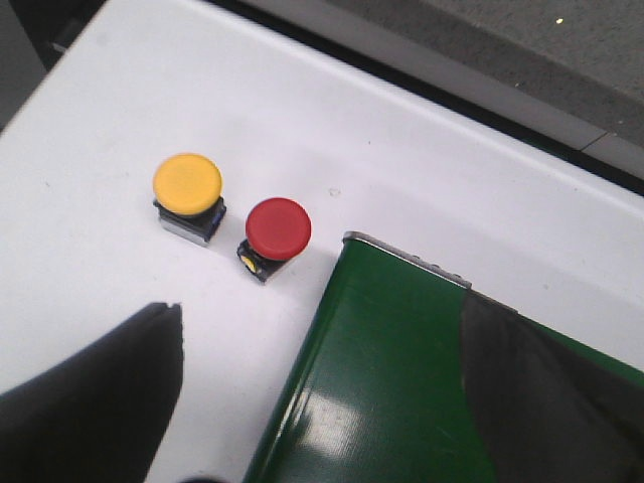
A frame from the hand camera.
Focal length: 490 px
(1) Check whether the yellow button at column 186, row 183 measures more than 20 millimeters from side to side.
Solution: yes
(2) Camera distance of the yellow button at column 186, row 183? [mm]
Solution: 281 millimeters
